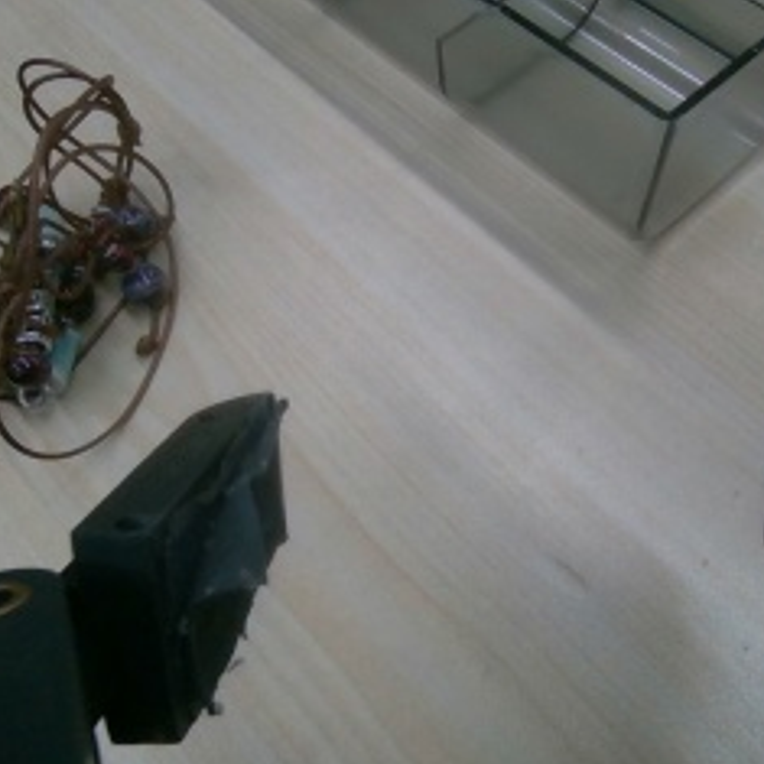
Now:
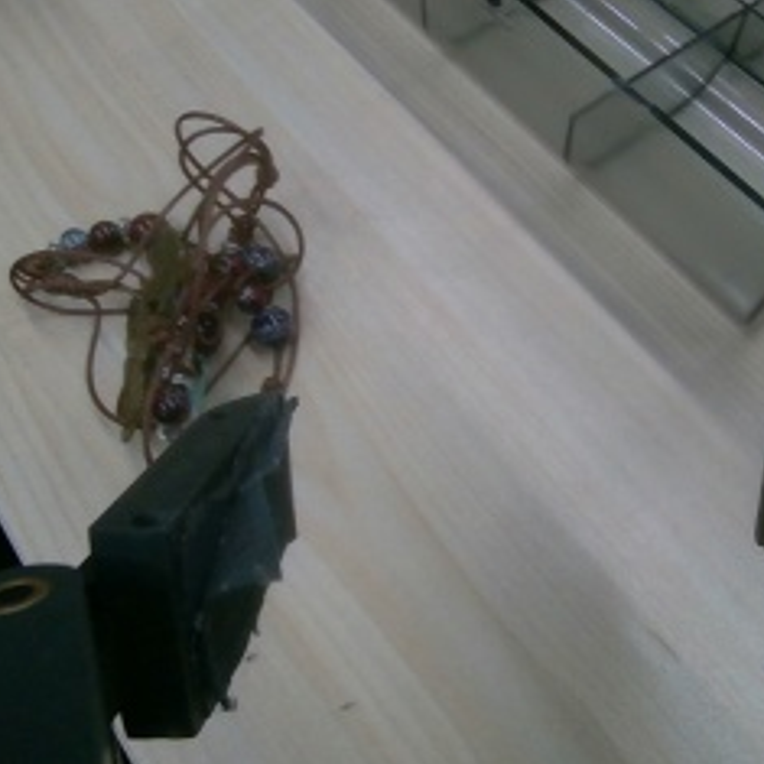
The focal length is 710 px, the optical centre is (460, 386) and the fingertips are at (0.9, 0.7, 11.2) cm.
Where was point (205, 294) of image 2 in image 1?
[69, 255]
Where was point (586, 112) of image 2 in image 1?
[454, 34]
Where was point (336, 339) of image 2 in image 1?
[216, 295]
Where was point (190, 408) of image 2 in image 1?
[50, 368]
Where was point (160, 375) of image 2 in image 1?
[13, 334]
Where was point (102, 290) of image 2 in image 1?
out of view
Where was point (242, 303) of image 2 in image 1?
[110, 263]
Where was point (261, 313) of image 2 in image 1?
[131, 270]
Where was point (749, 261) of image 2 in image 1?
[630, 165]
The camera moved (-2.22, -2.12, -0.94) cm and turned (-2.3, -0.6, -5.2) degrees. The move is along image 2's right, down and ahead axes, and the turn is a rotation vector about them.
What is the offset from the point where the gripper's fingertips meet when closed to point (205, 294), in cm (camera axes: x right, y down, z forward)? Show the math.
Match in image 1: (69, 255)
Lens distortion: small
Corrected for the turn = (69, 255) rotated by (2.3, 0.6, 5.2) degrees = (90, 191)
Parallax in x = 90 − 205 = -115 px
Pixels from centre = 90 − 460 = -370 px
Depth = (focal length × move right − pixels from centre × move ahead) / parallax = (710 × (-2.22) − (-370) × (-0.94)) / (-115) = (-1576.2 − 347.8) / (-115) = -1924 / (-115) = 16.7 cm
Right of the camera = (x − centre x) × depth / focal length = (205 − 460) × 16.7 / 710 = -6.0 cm
Down from the camera = (y − centre y) × depth / focal length = (294 − 386) × 16.7 / 710 = -2.2 cm
Offset = (right, down, depth) − fingertips = (-6.0, -2.2, 16.7) − (0.9, 0.7, 11.2) = (-6.9, -2.9, 5.5) cm
Would the fingertips close on that exact spot? no
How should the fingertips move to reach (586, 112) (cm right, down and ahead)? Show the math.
Match in image 1: (454, 34)
Lens distortion: small
Corrected for the turn = (454, 34) rotated by (2.3, 0.6, 5.2) degrees = (495, -1)
Parallax in y = -1 − 112 = -113 px
Pixels from centre = -1 − 386 = -387 px
Depth = (focal length × move down − pixels from centre × move ahead) / parallax = (710 × (-2.12) − (-387) × (-0.94)) / (-113) = (-1505.2 − 363.78) / (-113) = -1868.98 / (-113) = 16.5 cm
Right of the camera = (x − centre x) × depth / focal length = (586 − 460) × 16.5 / 710 = 2.9 cm
Down from the camera = (y − centre y) × depth / focal length = (112 − 386) × 16.5 / 710 = -6.4 cm
Offset = (right, down, depth) − fingertips = (2.9, -6.4, 16.5) − (0.9, 0.7, 11.2) = (2.0, -7.1, 5.3) cm
Would the fingertips close on that exact spot? no
